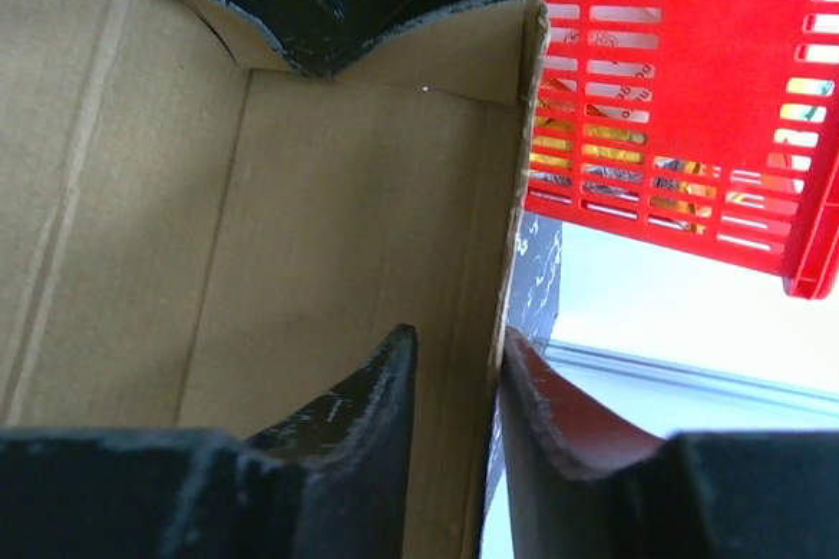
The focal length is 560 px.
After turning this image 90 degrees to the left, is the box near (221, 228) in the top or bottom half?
bottom
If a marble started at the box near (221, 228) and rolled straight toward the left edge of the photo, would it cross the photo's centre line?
no
